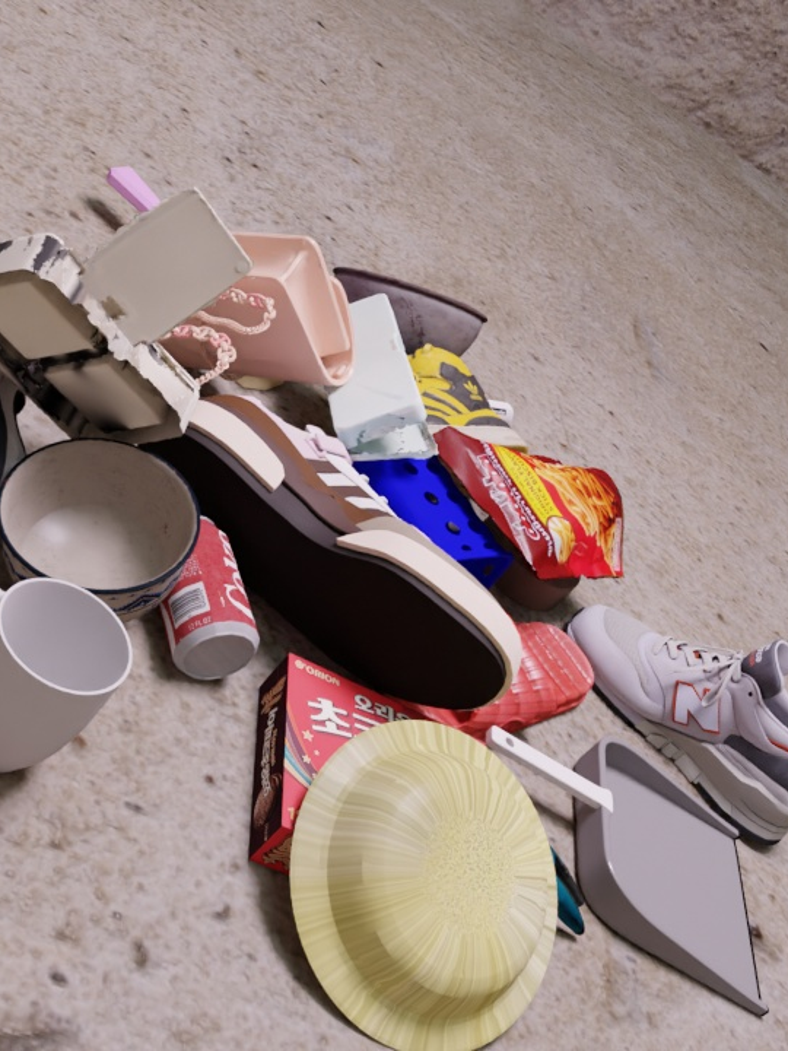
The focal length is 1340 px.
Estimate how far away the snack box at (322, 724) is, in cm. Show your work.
Edges: (388, 698), (249, 858)
True size parallel to the image plane ≈ 12.9 cm
Apparent size = √((388 − 249)² + (858 − 698)²) = 212 px
Depth = focal length × true size / apparent size = 1340 × 12.9 / 212 = 81.5 cm
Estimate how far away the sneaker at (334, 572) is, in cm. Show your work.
Edges: (194, 413), (493, 702)
True size parallel to the image plane ≈ 27.6 cm
Apparent size = √((493 − 194)² + (702 − 413)²) = 416 px
Depth = focal length × true size / apparent size = 1340 × 27.6 / 416 = 88.9 cm
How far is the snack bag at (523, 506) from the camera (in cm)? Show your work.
Edges: (438, 453), (623, 506)
True size parallel to the image plane ≈ 15.1 cm
Apparent size = √((623 − 438)² + (506 − 453)²) = 192 px
Depth = focal length × true size / apparent size = 1340 × 15.1 / 192 = 105.4 cm
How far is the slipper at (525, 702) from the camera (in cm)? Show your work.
Edges: (411, 716), (560, 629)
True size parallel to the image plane ≈ 12.5 cm
Apparent size = √((560 − 411)² + (716 − 629)²) = 173 px
Depth = focal length × true size / apparent size = 1340 × 12.5 / 173 = 96.8 cm
